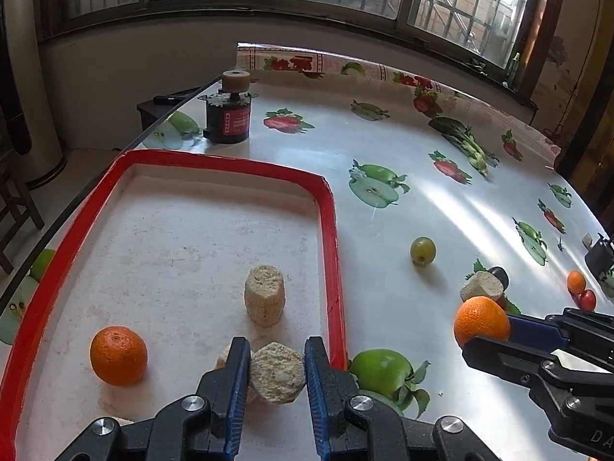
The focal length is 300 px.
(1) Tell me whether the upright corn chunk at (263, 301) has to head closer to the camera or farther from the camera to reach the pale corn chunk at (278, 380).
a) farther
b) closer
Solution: b)
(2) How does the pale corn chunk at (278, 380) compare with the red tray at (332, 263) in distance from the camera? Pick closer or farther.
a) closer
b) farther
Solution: a)
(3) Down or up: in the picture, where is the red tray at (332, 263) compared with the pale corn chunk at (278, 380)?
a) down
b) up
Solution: b)
